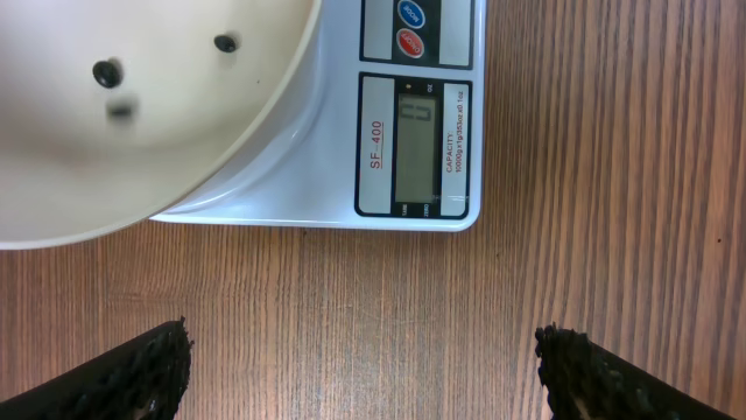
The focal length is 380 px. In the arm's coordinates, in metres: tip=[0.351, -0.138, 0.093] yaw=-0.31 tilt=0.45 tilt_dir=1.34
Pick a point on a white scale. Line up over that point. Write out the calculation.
White scale: pixel (368, 163)
Where the gripper would land: (379, 274)
Gap right in the picture ≈ -0.005 m
Gap up in the picture ≈ 0.055 m
Picture right, in the arm's axes = (cos(yaw), sin(yaw)) = (cos(-0.31), sin(-0.31)) = (0.952, -0.305)
Picture up, in the arm's axes = (-sin(yaw), cos(yaw)) = (0.305, 0.952)
Move = gap right × picture right + gap up × picture up = -0.005 × (0.952, -0.305) + 0.055 × (0.305, 0.952) = (0.012, 0.054) m
Target = tip + move = (0.351, -0.138) + (0.012, 0.054) = (0.363, -0.084) m
Distance to move = √(0.012² + 0.054²) = 0.055 m
Lined up before the move (within 0.02 m)? 0.055 ≥ 0.02, so no
